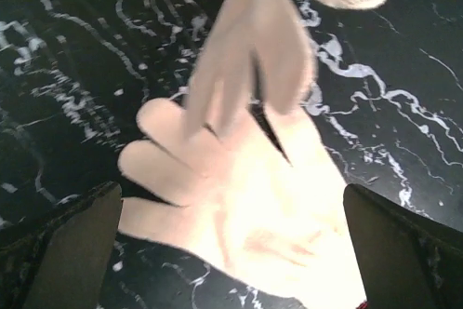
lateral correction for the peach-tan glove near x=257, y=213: Right.
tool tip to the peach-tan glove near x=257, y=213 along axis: 5.1 cm.
